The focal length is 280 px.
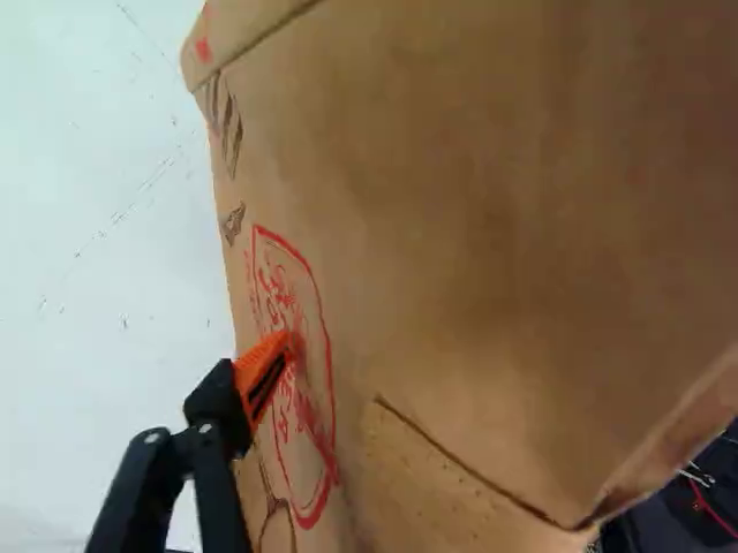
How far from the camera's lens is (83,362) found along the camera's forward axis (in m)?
0.342

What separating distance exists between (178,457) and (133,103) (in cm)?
29.9

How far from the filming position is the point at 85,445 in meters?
0.403

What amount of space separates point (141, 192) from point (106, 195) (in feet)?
0.109

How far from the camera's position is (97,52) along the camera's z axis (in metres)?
0.217

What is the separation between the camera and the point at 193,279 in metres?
0.313

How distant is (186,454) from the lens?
0.107 meters

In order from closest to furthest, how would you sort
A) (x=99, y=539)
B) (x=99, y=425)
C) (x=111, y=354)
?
(x=99, y=539) < (x=111, y=354) < (x=99, y=425)

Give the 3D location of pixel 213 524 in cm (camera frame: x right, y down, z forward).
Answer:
(-5.0, 7.1, 8.1)

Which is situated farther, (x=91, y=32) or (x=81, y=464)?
(x=81, y=464)

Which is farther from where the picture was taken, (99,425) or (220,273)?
(99,425)

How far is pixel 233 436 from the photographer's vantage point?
115 mm

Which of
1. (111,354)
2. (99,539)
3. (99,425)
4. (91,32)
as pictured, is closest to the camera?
(99,539)

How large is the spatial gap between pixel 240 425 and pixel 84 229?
1.030 ft

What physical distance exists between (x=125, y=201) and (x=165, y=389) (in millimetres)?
255

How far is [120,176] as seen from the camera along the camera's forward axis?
0.260 meters

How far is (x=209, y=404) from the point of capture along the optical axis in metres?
0.113

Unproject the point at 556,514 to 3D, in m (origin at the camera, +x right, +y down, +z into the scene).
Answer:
(0.049, 0.063, 0.074)

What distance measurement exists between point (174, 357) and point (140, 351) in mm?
40

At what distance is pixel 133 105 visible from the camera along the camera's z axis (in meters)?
0.237

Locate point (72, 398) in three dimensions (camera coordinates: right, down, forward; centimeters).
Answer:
(-42.1, 15.1, 36.3)

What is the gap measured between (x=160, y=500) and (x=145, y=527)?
0.049 feet
